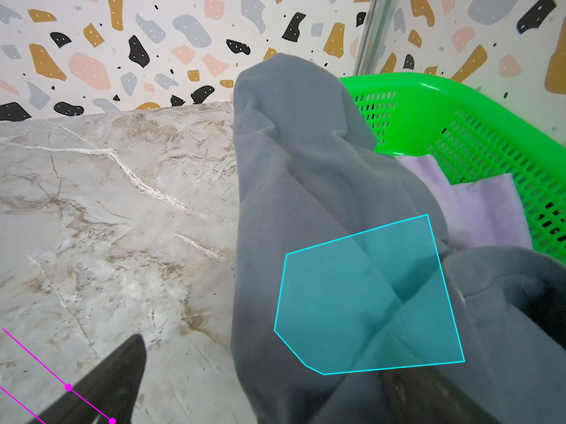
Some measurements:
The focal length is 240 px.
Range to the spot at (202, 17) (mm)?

369 millimetres

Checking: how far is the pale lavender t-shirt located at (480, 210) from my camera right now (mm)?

255 millimetres

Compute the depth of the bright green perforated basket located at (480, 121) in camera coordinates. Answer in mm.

276 millimetres

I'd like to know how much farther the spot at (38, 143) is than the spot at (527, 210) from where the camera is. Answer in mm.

105 millimetres

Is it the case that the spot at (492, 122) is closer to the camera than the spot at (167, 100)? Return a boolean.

True

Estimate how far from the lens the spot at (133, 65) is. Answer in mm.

391 millimetres

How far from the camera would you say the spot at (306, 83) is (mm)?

246 millimetres

